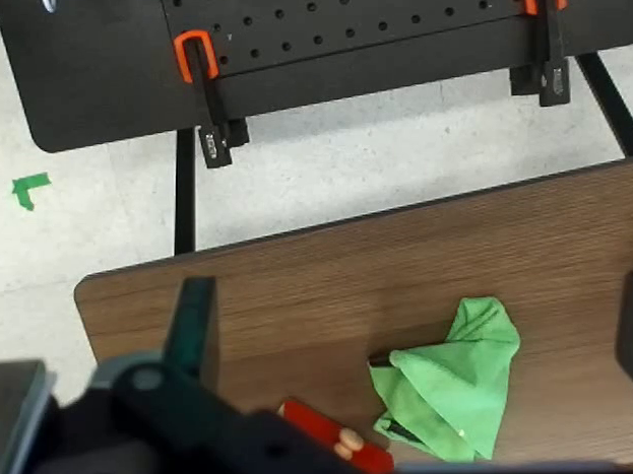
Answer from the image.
Input: I need the actual distance from the spot at pixel x=383, y=233 to the spot at pixel x=600, y=403, not the on-screen one.
Output: 10.3 inches
Input: I need the actual distance from the spot at pixel x=232, y=75 to the spot at pixel x=603, y=299, not the on-screen one.
Output: 15.0 inches
Input: I need the actual distance from the spot at pixel x=241, y=89 to the spot at pixel x=465, y=397, not the on-screen one.
Output: 12.9 inches
Input: From where this photo was taken, how far away is the spot at pixel x=42, y=135?
Output: 25.5 inches
Input: Tell me the distance between the camera and the spot at pixel x=232, y=75.
Output: 24.7 inches
Input: is the camera less than 20 inches away from the spot at pixel x=241, y=89
Return a boolean.
Output: False
Input: I'd like the distance from the camera to the spot at pixel x=465, y=397.
Output: 25.4 inches
